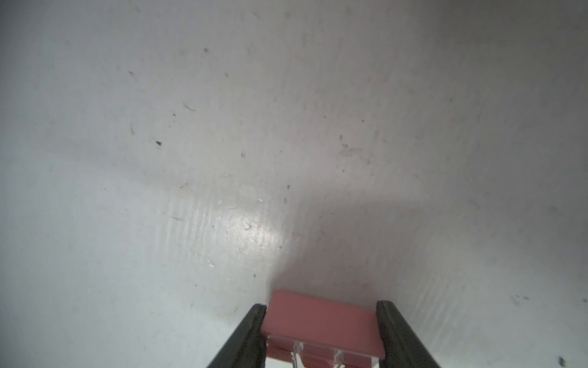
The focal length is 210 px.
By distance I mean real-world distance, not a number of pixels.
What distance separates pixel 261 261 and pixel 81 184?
93mm

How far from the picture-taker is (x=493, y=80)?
79 millimetres

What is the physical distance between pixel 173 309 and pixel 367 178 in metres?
0.12

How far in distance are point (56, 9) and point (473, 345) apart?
0.764 ft

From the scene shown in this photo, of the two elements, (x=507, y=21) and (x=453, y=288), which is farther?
(x=453, y=288)

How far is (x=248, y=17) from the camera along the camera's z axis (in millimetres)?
81

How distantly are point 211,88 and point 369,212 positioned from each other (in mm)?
85

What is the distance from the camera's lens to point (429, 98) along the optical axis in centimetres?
8.2

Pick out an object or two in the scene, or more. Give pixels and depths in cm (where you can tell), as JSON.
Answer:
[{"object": "table", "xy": [222, 159], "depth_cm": 9.2}, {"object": "pink binder clip", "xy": [318, 322]}]

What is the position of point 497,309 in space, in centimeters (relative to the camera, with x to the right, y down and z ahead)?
(9.2, 5.3, 9.7)

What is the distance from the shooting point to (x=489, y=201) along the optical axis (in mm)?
88

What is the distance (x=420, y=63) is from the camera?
8.0 centimetres

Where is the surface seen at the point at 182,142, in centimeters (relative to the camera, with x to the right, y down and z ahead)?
(-5.3, -2.0, 9.1)

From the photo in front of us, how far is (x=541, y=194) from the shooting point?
8.5 cm

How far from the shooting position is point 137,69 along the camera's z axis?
0.285ft

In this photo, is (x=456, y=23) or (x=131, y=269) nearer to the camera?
(x=456, y=23)

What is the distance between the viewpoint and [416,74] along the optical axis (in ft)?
0.27
